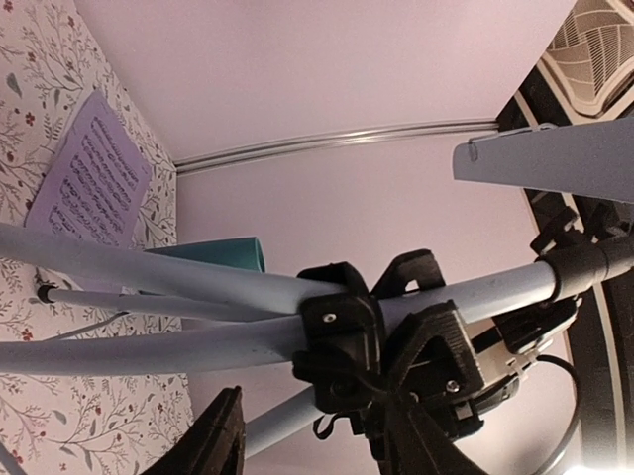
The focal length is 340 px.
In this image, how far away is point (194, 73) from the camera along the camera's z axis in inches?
22.61

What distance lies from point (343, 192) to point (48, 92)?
672 millimetres

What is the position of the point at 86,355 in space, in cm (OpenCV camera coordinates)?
(-10.2, 5.5, 12.2)

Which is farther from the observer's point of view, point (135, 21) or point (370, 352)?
point (135, 21)

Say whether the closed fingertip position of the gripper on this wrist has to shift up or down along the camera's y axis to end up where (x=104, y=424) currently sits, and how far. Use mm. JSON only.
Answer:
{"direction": "down", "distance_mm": 187}

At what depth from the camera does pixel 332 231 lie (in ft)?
2.63

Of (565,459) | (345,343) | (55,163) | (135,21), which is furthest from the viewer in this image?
(565,459)

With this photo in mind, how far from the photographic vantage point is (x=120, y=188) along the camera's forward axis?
1.606 ft

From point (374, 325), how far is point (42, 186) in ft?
1.26

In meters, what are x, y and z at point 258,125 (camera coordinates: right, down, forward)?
(-0.133, -0.257, 0.772)

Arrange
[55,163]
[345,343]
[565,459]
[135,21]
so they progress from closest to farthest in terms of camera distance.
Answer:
[345,343], [55,163], [135,21], [565,459]

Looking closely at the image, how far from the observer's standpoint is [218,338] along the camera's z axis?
4.96 inches

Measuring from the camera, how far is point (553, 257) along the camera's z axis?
136 mm

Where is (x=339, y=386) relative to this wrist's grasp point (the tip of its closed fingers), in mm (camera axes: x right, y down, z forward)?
(8, 0, 11)

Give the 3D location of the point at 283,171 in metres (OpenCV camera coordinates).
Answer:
(-0.078, -0.158, 0.860)

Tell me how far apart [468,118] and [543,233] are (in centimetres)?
84.9

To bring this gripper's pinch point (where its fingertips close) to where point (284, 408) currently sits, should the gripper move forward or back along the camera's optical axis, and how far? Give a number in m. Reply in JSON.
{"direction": "forward", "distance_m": 0.025}

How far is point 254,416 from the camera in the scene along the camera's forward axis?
647 millimetres

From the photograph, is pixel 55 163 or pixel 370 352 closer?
pixel 370 352

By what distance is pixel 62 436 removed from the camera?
0.787ft

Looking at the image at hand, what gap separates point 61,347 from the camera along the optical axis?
0.401 ft

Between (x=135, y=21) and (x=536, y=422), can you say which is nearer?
(x=135, y=21)

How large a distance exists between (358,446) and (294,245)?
0.48 m

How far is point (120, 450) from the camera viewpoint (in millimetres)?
328

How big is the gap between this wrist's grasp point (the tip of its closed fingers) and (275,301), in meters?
0.04

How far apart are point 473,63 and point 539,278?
0.73 metres

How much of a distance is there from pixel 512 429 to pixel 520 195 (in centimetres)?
63.0
